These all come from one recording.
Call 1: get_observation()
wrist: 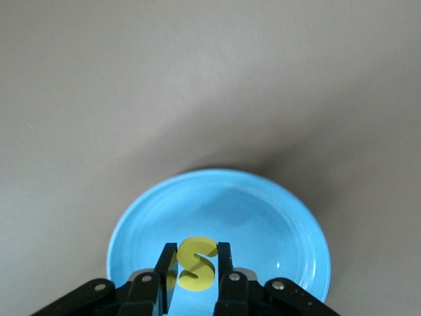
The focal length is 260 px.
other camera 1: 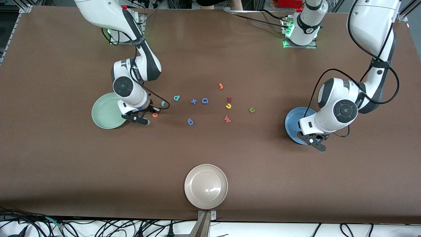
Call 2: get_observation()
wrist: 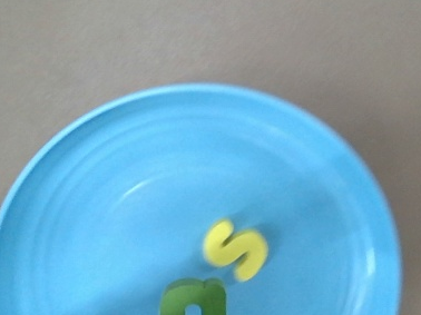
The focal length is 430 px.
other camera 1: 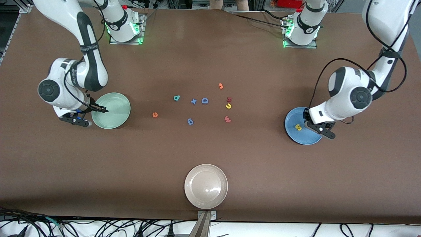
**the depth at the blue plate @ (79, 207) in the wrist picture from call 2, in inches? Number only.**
8.2

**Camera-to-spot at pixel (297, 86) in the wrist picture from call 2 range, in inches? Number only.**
8.7

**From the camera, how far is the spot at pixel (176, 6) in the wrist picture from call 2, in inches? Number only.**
8.4

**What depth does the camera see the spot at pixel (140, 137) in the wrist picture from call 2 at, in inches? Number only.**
8.1

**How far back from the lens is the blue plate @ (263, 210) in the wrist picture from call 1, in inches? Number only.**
8.9

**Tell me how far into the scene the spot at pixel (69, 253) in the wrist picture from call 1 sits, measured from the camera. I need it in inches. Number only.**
9.8

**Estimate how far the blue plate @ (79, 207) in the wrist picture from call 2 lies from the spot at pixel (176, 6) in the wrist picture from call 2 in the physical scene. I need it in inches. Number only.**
4.3

